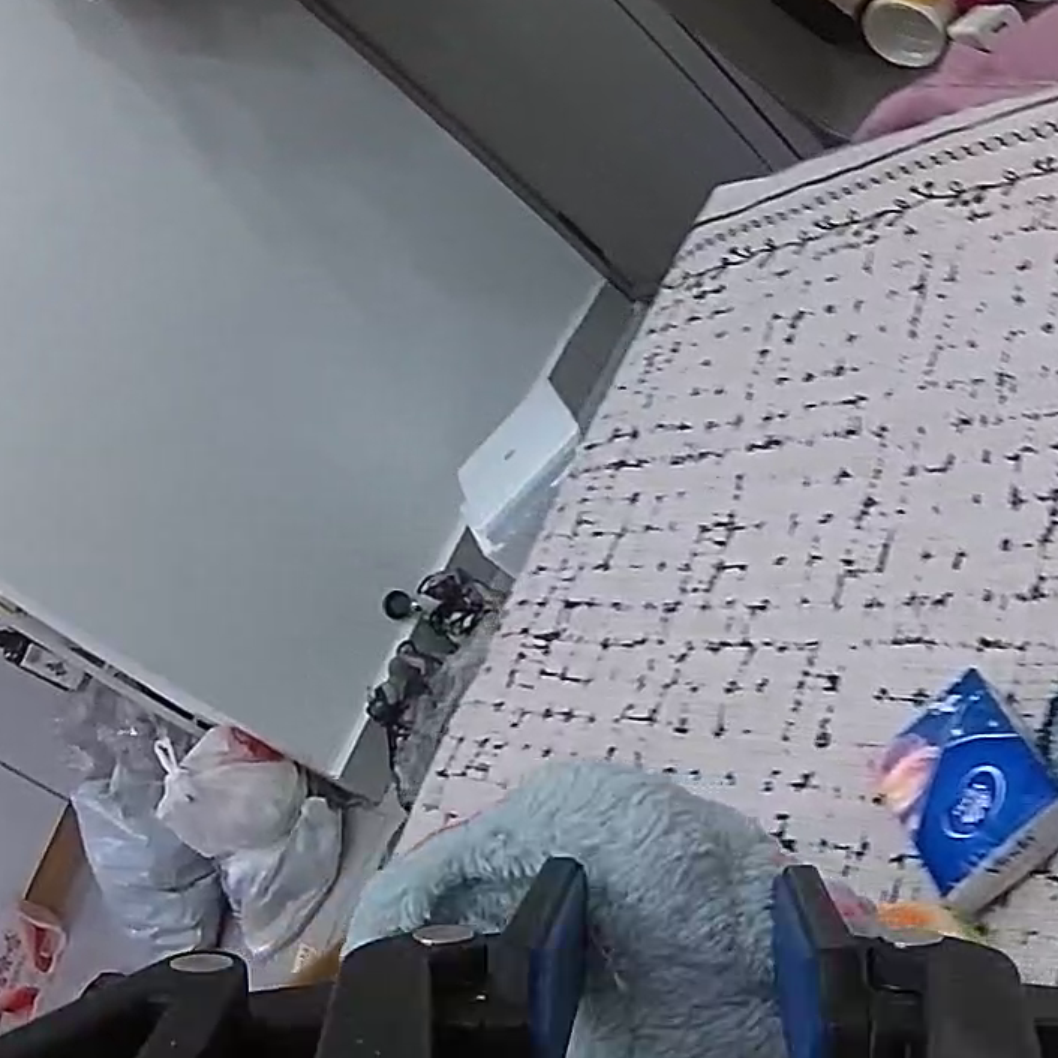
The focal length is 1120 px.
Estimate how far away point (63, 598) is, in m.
1.29
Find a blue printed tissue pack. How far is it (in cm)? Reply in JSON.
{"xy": [962, 777], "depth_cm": 34.7}
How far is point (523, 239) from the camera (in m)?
1.68
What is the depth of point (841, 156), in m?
0.65
